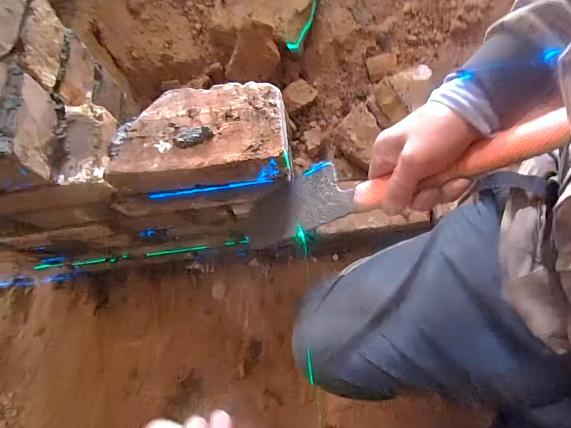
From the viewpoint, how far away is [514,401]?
0.34 metres

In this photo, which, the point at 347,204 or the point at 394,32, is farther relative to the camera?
the point at 394,32

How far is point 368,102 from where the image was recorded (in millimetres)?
831

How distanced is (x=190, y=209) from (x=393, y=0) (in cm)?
80.6

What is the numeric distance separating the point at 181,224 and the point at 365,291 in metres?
0.30

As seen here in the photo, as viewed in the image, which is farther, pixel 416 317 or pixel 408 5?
pixel 408 5

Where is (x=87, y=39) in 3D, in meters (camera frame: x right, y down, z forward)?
(-0.393, -0.350, 0.762)

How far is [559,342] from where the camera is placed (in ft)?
1.06

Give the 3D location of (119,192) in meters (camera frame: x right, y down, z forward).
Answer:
(-0.198, -0.026, 0.455)

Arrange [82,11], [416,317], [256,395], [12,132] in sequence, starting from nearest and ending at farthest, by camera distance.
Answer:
[12,132]
[416,317]
[256,395]
[82,11]

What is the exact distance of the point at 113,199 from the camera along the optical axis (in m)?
0.47

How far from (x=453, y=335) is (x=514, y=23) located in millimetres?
317

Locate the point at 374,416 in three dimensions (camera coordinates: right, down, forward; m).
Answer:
(0.167, 0.379, 0.667)

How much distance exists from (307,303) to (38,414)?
615 millimetres

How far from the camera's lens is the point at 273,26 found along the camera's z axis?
2.816ft

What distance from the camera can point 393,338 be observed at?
0.44 meters

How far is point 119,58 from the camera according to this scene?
2.803 ft

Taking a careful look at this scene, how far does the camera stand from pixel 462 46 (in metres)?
0.90

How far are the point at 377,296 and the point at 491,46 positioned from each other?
1.023 feet

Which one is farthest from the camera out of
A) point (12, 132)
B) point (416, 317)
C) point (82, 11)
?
point (82, 11)

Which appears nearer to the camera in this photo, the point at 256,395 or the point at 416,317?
the point at 416,317

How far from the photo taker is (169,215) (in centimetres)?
53.8

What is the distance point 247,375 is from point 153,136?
1.661 ft
